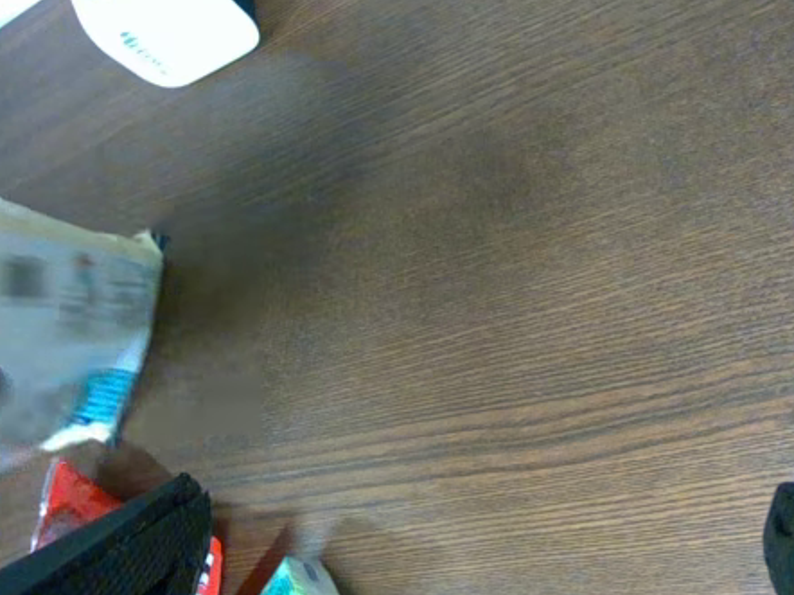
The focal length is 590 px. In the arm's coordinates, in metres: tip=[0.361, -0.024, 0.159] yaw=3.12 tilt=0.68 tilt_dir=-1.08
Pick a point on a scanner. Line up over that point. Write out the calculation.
Scanner: pixel (167, 18)
Going straight down, the gripper lands at: (631, 435)
Offset right in the image ≈ -0.241 m
Offset up in the image ≈ 0.221 m
Image right, in the arm's axes = (cos(yaw), sin(yaw)) = (cos(3.12), sin(3.12)) = (-1.000, 0.022)
Image up, in the arm's axes = (-sin(yaw), cos(yaw)) = (-0.022, -1.000)
Move = offset right × image right + offset up × image up = -0.241 × (-1.000, 0.022) + 0.221 × (-0.022, -1.000) = (0.236, -0.226) m
New position = tip + move = (0.361, -0.024) + (0.236, -0.226) = (0.597, -0.250) m
Distance to move = √(0.236² + (-0.226)²) = 0.327 m
Lined up before moving (within 0.02 m)? 0.327 ≥ 0.02, so no
